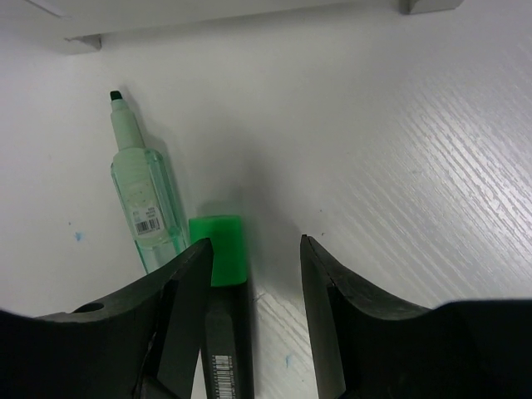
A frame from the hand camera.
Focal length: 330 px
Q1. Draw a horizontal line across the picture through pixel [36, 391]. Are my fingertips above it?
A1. Yes

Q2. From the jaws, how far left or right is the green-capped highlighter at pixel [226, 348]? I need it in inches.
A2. 0.5 in left

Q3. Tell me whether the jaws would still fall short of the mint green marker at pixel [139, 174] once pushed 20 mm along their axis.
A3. Yes

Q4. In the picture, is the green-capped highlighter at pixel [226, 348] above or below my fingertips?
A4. Below

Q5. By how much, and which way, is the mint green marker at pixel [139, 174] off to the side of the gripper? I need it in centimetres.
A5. 5.7 cm left

